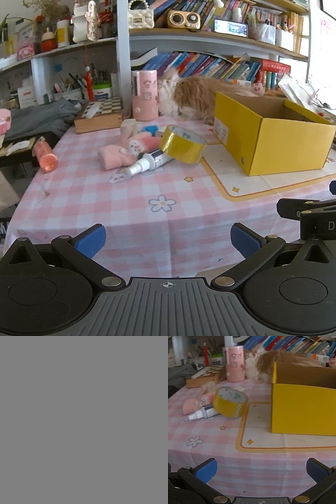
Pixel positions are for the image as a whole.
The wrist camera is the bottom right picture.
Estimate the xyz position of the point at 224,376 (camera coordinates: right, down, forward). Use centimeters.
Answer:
(-13.2, -20.6, 63.7)

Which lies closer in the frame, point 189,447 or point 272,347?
point 189,447

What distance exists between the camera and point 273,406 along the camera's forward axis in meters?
0.267

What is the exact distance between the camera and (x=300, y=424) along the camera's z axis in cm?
28.0

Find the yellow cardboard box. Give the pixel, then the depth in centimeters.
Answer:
(319, 411), 25.4 centimeters

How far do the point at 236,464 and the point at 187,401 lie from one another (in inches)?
10.58

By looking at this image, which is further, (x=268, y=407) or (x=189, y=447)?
(x=268, y=407)

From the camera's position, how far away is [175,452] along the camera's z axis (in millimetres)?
275

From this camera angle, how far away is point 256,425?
1.090 ft

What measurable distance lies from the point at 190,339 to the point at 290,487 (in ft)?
3.789

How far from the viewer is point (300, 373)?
0.409 meters

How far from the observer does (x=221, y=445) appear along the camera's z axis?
0.929 ft

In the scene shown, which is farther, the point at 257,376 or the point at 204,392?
the point at 257,376

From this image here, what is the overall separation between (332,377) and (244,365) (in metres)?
0.373

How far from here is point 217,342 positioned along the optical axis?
87.3 cm

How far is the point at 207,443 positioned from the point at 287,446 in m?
0.168

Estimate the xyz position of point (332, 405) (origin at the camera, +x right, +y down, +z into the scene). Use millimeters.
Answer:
(159, -29, 241)

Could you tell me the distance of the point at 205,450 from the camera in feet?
0.893
